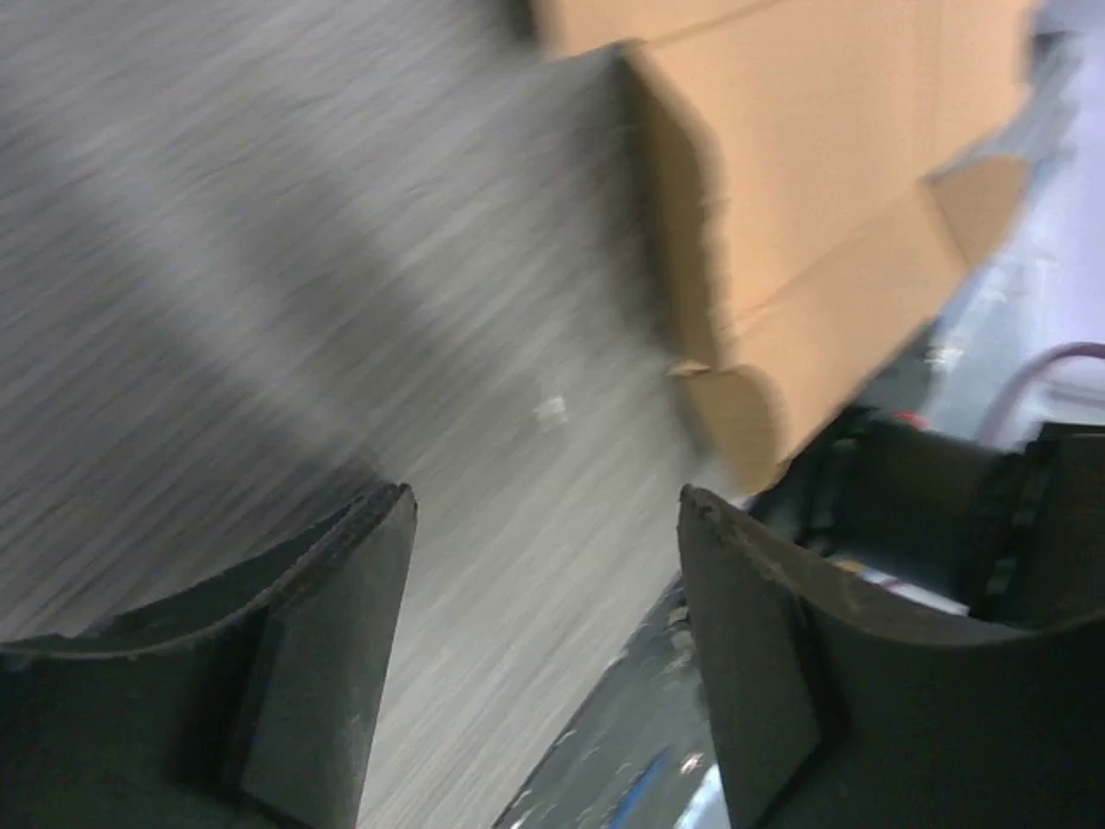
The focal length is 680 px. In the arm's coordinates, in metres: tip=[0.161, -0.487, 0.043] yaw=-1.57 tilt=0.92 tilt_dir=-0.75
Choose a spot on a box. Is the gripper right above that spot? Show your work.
Box: pixel (800, 116)
Going straight down, the gripper lands at: (472, 473)
Offset right in the picture ≈ 0.133 m
Offset up in the picture ≈ 0.096 m
Picture right, in the arm's axes = (cos(yaw), sin(yaw)) = (cos(-1.57), sin(-1.57)) = (0.001, -1.000)
Picture up, in the arm's axes = (-sin(yaw), cos(yaw)) = (1.000, 0.001)
Move = offset right * picture right + offset up * picture up = 0.133 * (0.001, -1.000) + 0.096 * (1.000, 0.001) = (0.096, -0.133) m
Target = tip + move = (0.161, -0.487) + (0.096, -0.133) = (0.257, -0.620) m
Length of the move = sqrt(0.096^2 + (-0.133)^2) = 0.164 m
Lined up (within 0.02 m)? 0.164 >= 0.02, so no
